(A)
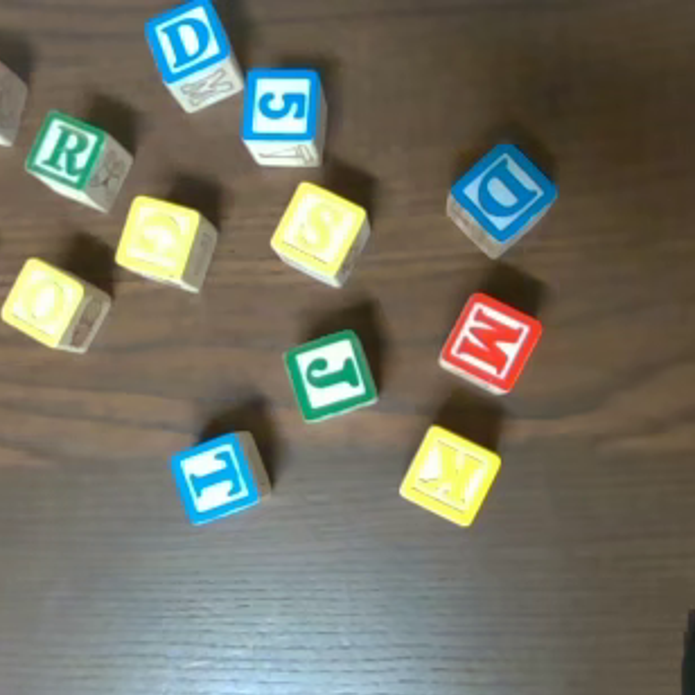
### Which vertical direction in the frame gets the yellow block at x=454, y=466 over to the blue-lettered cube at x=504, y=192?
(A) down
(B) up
(B) up

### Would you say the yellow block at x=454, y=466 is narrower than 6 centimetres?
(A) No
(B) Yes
(B) Yes

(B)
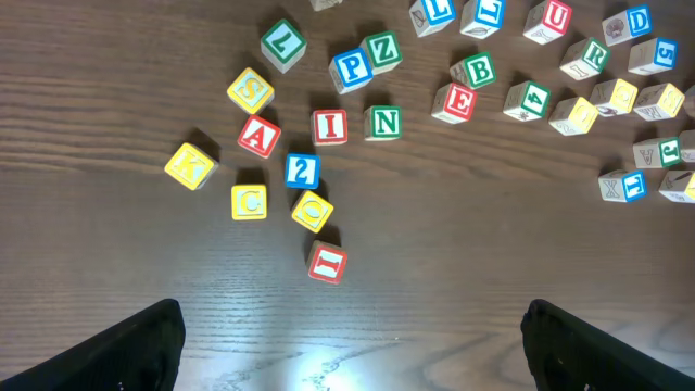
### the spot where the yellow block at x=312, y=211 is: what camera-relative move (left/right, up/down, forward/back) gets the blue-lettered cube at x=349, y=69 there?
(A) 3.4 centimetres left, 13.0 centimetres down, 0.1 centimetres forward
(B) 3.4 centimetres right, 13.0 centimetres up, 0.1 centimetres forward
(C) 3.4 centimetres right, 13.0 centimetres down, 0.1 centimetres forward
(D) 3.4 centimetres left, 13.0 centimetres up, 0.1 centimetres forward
(A) 3.4 centimetres left, 13.0 centimetres down, 0.1 centimetres forward

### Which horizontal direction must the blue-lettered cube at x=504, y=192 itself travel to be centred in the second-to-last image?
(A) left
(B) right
(A) left

